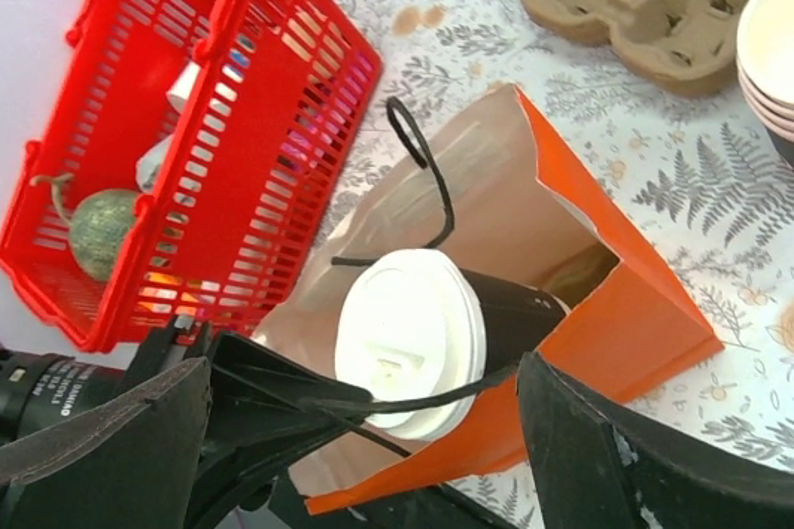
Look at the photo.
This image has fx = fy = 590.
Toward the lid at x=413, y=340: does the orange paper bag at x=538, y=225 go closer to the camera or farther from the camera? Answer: closer
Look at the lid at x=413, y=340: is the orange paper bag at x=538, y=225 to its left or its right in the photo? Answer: right
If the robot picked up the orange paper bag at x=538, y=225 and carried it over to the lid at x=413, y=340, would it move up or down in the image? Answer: down
